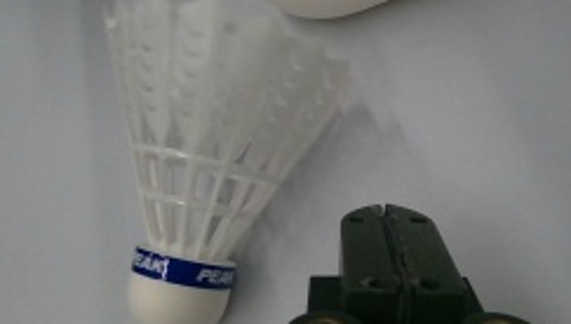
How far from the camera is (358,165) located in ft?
0.486

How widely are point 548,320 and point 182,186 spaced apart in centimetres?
9.0

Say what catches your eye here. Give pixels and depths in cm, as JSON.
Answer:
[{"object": "shuttlecock", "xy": [203, 193], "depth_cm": 11.3}]

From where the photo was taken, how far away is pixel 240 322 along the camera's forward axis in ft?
0.454

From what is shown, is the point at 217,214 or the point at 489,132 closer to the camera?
the point at 217,214

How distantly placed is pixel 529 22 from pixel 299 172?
0.083 m

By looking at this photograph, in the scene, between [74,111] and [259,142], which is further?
[74,111]

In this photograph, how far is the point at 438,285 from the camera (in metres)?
0.073

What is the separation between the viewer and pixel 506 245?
0.405ft

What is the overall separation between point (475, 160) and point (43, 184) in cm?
14.5

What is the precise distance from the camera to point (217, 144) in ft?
0.357

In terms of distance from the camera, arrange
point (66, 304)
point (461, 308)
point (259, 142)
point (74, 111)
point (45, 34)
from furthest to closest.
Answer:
point (45, 34) → point (74, 111) → point (66, 304) → point (259, 142) → point (461, 308)

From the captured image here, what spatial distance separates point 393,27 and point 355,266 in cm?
10.9

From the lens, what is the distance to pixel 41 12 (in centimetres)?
23.0

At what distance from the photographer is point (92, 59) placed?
0.207 metres

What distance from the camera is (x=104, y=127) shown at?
0.189m

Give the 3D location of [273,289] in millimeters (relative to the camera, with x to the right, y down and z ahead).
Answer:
(-3, 35, 139)

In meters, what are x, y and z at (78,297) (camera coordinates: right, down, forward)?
(-0.063, 0.042, 0.160)
